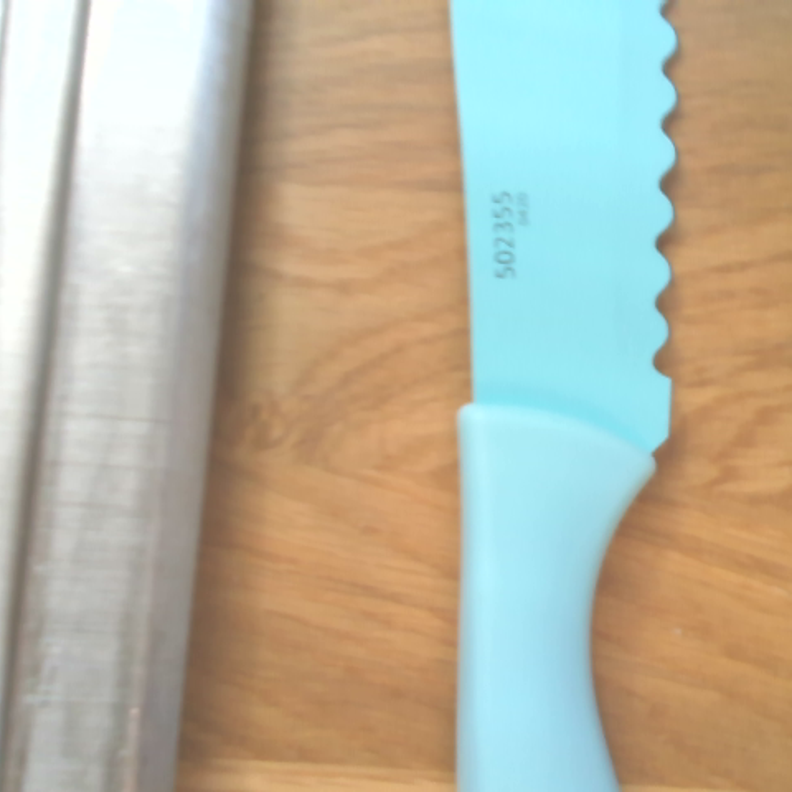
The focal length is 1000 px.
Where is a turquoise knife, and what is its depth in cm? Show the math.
Location: (565, 91)
Edge pixels: (474, 395), (670, 395)
Size in the image = 670 - 474 = 196 px
Actual size ~ 3.3 cm
Depth = focal length * actual size / size in the image = 1000 * 3.3 / 196 = 16.8 cm
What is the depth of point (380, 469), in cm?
17.0
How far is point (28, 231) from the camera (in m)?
0.159
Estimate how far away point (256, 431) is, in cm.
17.0
